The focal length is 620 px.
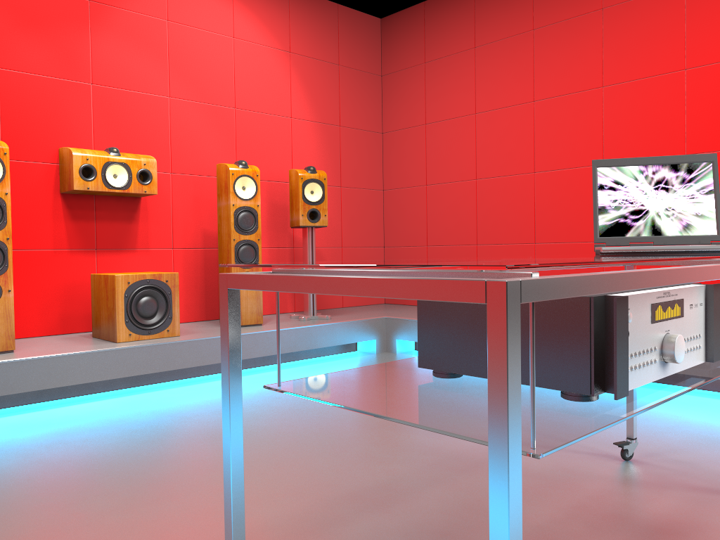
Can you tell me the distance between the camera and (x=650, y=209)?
5.94 feet

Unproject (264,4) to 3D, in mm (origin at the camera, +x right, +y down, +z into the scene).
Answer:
(-706, -1966, 4620)

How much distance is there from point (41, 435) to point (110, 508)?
36.1 inches

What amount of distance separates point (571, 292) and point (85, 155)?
340 centimetres

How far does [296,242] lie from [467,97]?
1.73m

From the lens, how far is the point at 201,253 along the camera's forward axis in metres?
4.28

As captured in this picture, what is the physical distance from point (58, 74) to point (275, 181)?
161 centimetres

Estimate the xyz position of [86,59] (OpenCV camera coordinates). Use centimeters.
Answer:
(-164, -126, 374)

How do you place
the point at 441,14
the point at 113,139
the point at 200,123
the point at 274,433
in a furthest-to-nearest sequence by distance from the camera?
the point at 441,14, the point at 200,123, the point at 113,139, the point at 274,433

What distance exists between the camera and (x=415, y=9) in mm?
5162

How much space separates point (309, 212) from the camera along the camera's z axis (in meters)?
4.24

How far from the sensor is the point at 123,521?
1.66m

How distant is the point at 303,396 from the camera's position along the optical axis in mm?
988

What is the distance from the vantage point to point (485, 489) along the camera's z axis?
1.85 m

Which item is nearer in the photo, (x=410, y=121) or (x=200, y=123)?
(x=200, y=123)

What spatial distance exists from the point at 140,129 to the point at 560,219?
2842 millimetres

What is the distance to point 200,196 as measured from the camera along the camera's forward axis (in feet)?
14.0

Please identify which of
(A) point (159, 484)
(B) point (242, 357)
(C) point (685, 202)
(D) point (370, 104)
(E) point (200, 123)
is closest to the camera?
(C) point (685, 202)

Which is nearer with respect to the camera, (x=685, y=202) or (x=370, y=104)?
(x=685, y=202)

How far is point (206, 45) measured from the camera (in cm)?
429

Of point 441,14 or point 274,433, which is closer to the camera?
point 274,433

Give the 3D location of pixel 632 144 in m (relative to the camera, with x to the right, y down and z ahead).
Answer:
(1.70, -0.78, 3.90)

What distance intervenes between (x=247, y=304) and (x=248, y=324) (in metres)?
0.13
